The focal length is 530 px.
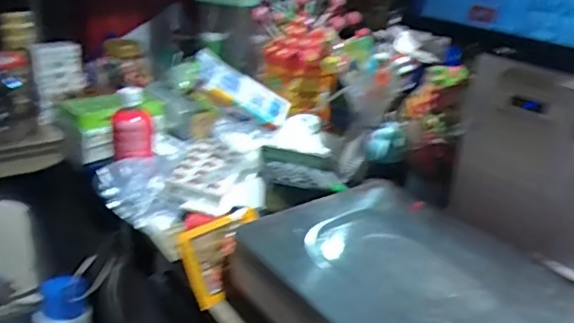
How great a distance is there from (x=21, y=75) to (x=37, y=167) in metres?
0.332

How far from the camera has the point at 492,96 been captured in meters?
0.639

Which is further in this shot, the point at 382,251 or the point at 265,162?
the point at 265,162

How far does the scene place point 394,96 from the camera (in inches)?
34.38

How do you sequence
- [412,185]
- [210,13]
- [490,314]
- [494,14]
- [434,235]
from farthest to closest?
[210,13]
[412,185]
[434,235]
[494,14]
[490,314]

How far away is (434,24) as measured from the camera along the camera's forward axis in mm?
626

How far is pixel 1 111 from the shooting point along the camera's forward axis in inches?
40.46

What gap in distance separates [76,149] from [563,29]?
74.5cm

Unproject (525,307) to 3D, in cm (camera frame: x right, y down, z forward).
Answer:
(22.9, 14.0, 51.0)

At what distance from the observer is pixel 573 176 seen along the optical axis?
58.9cm

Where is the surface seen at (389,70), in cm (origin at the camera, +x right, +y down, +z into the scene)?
(15.8, -14.0, 81.7)

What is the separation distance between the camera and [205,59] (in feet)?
2.806

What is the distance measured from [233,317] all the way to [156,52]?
29.66 inches

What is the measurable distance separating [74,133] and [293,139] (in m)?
0.373

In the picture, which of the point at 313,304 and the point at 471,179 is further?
the point at 471,179

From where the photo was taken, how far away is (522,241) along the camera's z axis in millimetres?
646

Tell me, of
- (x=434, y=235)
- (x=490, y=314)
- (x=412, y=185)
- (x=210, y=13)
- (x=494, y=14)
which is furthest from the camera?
(x=210, y=13)

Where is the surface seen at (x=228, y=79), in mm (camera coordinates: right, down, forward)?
(-93, -130, 847)

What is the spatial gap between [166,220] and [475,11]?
48.8 cm

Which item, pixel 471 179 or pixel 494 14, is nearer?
pixel 494 14

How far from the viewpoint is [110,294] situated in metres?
0.890

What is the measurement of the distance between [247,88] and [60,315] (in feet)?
1.665

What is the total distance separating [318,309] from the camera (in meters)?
0.497
